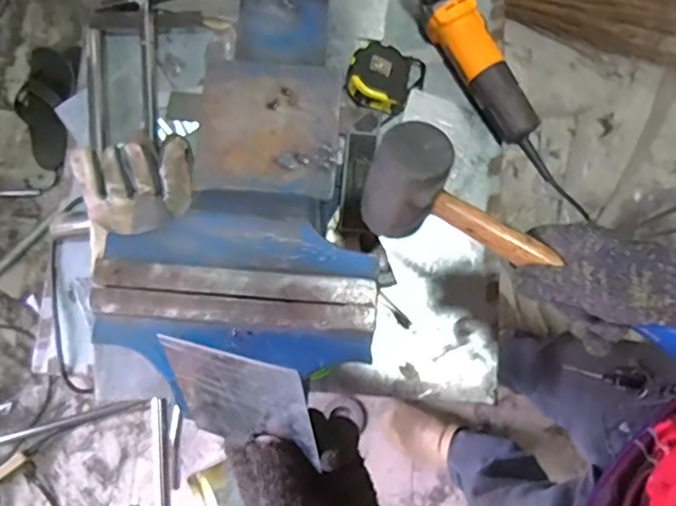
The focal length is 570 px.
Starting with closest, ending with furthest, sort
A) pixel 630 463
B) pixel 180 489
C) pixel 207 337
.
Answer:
pixel 630 463, pixel 207 337, pixel 180 489

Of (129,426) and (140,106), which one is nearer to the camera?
(140,106)

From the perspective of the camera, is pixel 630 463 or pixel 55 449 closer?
pixel 630 463

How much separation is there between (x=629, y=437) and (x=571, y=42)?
1.148m

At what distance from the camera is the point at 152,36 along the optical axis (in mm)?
790

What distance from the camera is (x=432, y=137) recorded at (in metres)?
0.456

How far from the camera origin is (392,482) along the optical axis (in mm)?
1230

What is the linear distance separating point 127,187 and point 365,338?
394 millimetres

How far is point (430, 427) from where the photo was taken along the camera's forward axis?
3.918 ft

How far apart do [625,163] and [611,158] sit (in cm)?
3.3

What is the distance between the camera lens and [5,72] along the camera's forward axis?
136.4 centimetres

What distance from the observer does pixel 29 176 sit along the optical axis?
1338 mm

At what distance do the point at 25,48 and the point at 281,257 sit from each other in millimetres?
1192

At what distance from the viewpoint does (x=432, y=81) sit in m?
0.819

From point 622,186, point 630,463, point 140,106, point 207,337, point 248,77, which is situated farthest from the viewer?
point 622,186

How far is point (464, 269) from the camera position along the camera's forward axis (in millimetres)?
783

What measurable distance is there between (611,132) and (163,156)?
1082 millimetres

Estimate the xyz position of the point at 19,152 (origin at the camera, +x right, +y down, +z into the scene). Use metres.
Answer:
(-0.744, -0.234, 1.341)

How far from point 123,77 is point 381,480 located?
0.929 meters

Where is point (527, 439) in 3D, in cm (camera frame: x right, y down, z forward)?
(40.7, 40.0, 123.2)

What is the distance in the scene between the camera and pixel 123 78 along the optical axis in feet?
2.664

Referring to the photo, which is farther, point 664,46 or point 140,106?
point 664,46

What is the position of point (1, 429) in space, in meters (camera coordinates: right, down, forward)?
(-0.718, 0.377, 1.228)
